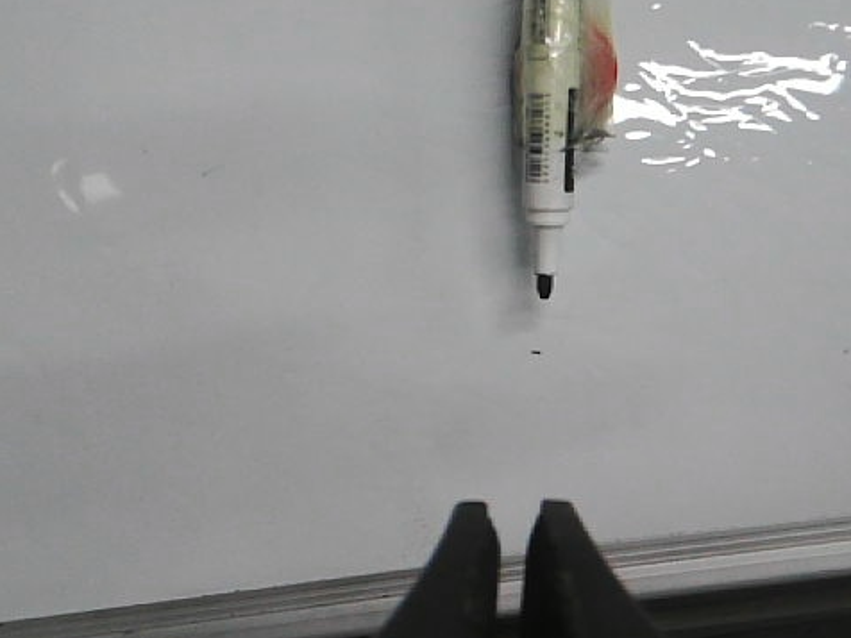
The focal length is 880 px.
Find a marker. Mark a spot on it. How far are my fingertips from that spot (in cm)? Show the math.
Where the fingertips would meet: pixel (509, 565), depth ≈ 11.6 cm
Marker: pixel (549, 33), depth ≈ 22.9 cm
Forward = object depth − fingertip depth = 22.9 − 11.6 = 11.3 cm
Right of the fingertips ≈ 1.0 cm
Down from the fingertips ≈ -10.6 cm
Distance = √(forward² + right² + down²) = √(11.3² + 1.0² + (-10.6)²) = 15.5 cm
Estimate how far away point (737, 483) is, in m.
0.287
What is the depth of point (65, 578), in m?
0.282
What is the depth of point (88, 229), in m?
0.258
